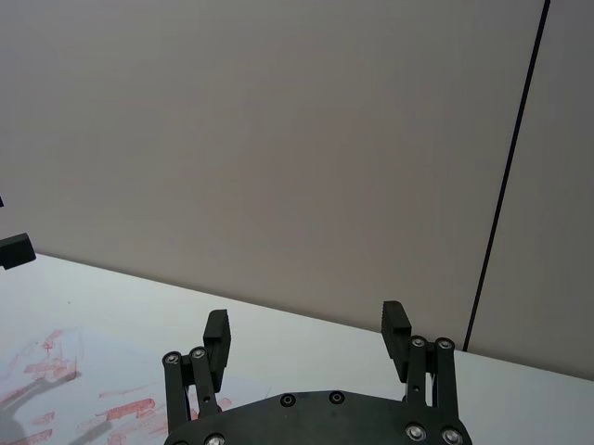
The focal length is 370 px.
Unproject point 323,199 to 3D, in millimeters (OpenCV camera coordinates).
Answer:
(33, -26, 421)

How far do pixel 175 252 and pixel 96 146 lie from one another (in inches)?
7.28

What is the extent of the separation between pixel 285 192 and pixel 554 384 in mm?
359

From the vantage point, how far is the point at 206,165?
45.8 centimetres

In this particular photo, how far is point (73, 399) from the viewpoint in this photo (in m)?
0.353

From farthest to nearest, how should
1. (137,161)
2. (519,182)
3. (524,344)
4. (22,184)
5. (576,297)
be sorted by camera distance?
(22,184), (137,161), (524,344), (576,297), (519,182)

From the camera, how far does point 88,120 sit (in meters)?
0.495

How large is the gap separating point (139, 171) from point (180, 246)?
119mm

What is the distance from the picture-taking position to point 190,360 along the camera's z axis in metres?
0.138

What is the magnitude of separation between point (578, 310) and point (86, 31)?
632mm

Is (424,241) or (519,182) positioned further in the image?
(424,241)

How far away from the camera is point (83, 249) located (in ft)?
2.017

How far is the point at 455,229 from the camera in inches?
14.98

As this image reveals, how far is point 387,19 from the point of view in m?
0.323

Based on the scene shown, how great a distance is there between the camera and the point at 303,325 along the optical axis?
469mm

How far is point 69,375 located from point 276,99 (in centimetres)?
36.4

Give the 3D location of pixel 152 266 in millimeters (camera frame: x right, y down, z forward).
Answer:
(-221, 68, 568)

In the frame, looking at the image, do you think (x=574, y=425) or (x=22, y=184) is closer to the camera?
(x=574, y=425)

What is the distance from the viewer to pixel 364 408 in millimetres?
99

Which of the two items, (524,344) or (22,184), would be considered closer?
(524,344)

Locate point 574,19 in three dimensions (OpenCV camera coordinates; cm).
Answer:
(21.3, -15.6, 27.7)

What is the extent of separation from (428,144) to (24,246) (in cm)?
38.2

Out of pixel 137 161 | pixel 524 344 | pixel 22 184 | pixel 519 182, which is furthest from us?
pixel 22 184
